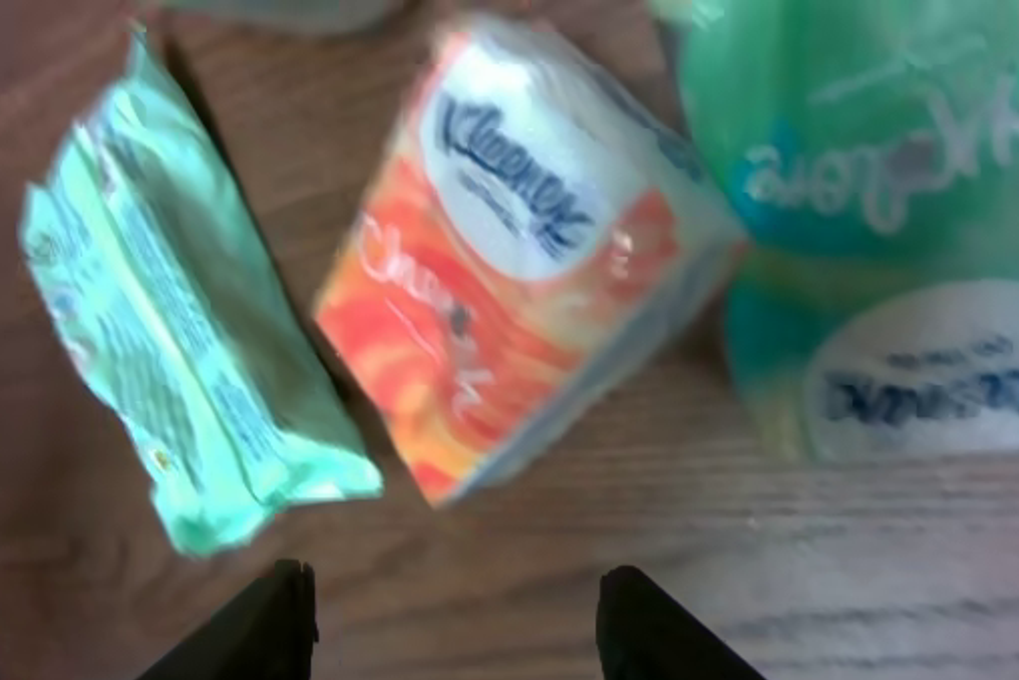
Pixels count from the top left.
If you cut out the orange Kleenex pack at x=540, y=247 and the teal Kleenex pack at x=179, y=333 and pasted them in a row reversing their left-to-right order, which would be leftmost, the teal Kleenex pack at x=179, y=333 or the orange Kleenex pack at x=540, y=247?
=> the orange Kleenex pack
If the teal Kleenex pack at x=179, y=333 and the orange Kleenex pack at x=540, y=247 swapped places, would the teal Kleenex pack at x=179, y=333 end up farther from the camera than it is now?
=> no
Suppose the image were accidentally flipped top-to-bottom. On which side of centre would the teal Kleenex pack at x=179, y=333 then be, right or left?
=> left
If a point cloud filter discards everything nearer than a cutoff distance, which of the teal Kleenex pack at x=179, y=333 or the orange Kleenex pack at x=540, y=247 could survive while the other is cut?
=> the teal Kleenex pack
